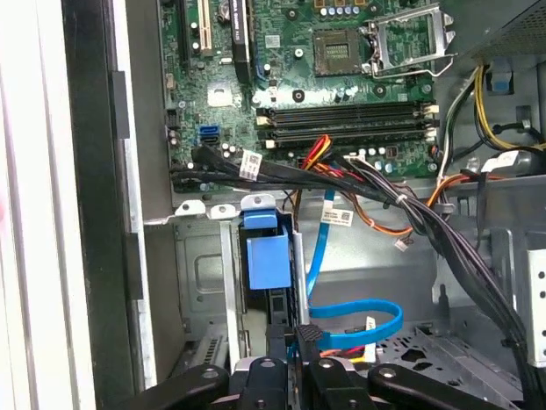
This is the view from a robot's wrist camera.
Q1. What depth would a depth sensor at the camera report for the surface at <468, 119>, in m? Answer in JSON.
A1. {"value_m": 0.329}

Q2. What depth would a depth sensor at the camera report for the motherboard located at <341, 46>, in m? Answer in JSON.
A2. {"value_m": 0.318}

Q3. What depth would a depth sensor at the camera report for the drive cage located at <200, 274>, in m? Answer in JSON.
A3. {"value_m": 0.327}

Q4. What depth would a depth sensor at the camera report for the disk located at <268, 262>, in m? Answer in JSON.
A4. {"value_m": 0.176}

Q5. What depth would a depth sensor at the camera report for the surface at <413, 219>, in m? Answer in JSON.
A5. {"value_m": 0.252}

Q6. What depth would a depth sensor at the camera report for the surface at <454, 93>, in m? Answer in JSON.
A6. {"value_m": 0.330}

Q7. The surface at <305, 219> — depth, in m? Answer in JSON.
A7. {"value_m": 0.333}

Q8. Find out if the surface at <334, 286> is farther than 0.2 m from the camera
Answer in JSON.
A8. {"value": true}

